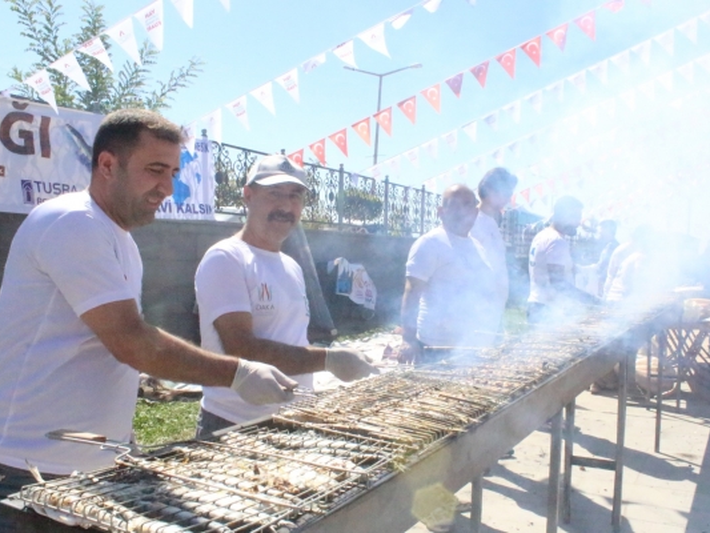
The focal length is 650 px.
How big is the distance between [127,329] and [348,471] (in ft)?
2.17

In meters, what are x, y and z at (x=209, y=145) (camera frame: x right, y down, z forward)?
(-1.81, -1.50, 8.18)

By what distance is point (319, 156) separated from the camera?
10.4m

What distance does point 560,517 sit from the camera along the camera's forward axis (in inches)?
164

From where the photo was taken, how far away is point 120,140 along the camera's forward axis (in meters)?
1.77

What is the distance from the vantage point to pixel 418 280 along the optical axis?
4.14 metres

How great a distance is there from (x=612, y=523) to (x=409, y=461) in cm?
314

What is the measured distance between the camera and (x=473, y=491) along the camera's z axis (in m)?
2.52

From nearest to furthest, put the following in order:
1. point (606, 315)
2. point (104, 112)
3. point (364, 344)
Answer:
1. point (606, 315)
2. point (104, 112)
3. point (364, 344)

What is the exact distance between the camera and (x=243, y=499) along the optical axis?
1.24 meters

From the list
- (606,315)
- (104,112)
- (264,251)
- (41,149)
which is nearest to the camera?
(264,251)

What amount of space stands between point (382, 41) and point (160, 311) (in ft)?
13.5

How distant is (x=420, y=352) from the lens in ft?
13.7

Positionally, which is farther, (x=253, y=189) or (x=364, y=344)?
(x=364, y=344)

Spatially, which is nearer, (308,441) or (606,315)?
(308,441)

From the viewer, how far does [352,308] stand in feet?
35.9

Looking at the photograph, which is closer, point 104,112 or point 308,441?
point 308,441

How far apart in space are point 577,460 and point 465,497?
0.79 meters

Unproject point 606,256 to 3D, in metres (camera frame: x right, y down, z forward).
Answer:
(3.90, -0.15, 10.06)

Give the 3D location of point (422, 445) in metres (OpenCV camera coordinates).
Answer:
(0.17, 0.44, 1.60)

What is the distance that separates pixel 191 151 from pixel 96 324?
259 inches

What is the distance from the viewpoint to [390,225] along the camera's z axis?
12789 mm

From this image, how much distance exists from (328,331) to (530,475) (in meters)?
4.75
